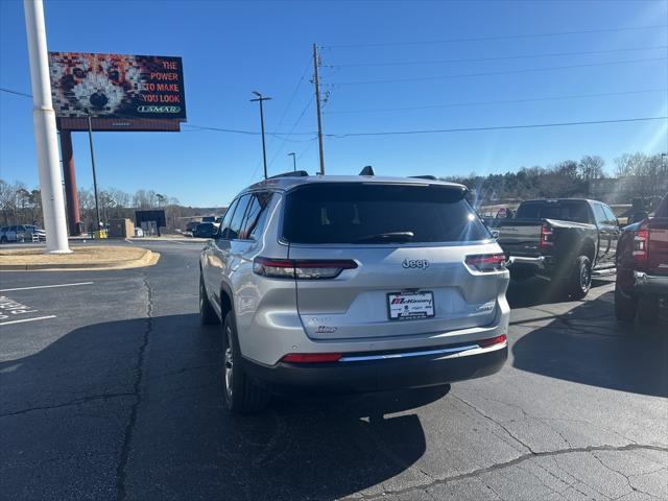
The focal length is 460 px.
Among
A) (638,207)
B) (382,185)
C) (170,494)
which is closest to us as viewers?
(170,494)

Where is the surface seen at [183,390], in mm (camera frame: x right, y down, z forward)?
(-1377, 1282, 4172)

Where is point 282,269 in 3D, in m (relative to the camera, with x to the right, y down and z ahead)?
(-0.32, 0.12, 2.82)

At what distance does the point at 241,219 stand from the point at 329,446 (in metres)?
2.16

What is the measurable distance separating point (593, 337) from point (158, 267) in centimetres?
1250

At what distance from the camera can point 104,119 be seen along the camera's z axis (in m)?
43.5

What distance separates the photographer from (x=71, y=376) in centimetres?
459

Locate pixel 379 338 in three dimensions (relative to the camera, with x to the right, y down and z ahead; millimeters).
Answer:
(285, 553, 2865)

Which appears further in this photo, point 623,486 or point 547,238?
point 547,238

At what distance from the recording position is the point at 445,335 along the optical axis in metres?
3.03

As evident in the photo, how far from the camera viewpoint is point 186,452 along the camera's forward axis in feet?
10.2

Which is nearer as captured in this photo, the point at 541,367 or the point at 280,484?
the point at 280,484

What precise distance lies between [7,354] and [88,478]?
3445 millimetres

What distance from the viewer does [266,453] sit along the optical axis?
308cm

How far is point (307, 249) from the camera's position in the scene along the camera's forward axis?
2.82 metres

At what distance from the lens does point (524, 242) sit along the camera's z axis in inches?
324

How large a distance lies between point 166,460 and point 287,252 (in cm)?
160

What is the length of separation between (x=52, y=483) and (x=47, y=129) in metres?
16.1

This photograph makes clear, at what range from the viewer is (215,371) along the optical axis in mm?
4691

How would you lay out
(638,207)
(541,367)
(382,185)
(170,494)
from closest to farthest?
(170,494) → (382,185) → (541,367) → (638,207)

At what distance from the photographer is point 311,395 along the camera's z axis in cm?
283

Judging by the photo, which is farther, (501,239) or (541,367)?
(501,239)

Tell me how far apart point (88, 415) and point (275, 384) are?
1.87 m
